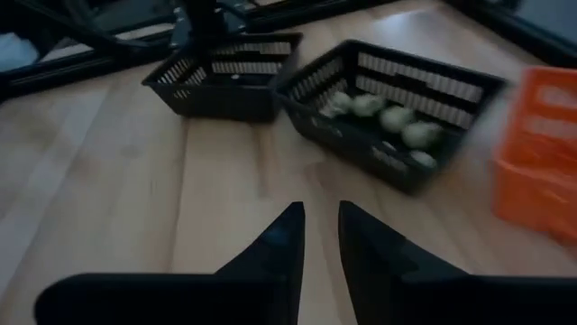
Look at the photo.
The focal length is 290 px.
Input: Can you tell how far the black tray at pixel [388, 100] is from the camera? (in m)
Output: 0.290
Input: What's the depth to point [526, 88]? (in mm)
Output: 205
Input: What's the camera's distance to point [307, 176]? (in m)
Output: 0.256
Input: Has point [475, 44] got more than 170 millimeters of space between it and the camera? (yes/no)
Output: yes
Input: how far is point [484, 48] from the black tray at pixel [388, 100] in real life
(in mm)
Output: 163
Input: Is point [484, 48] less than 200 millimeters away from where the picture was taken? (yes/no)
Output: no
